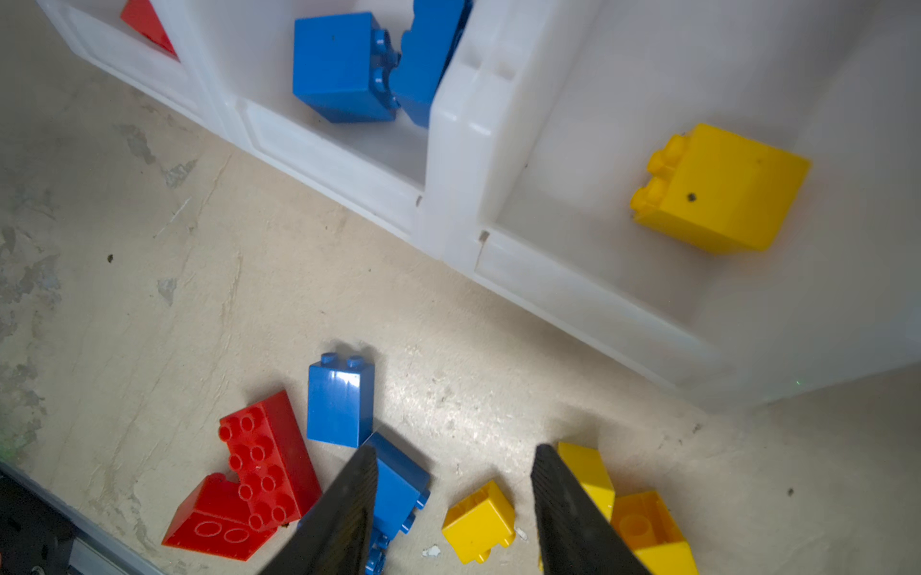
<question>Can you tell me the distance from the gripper's fingers to the red lego at column 260, row 432? [cm] Use a full sentence.</question>
<answer>The red lego at column 260, row 432 sits 14 cm from the gripper's fingertips.</answer>
<question>Could you tell me the side and height adjustment to line the gripper up with the yellow lego at column 717, row 196? [cm] Use a full sentence.</question>
<answer>Getting the TCP in line with the yellow lego at column 717, row 196 takes 10 cm right and 6 cm up.</answer>
<question>Is the small blue lego at column 340, row 390 rightward of where the gripper currently is?</question>
<answer>No.</answer>
<question>After a 3 cm push forward along its pointing axis, is the end effector still shy of the small blue lego at column 340, row 390?</question>
<answer>Yes.</answer>
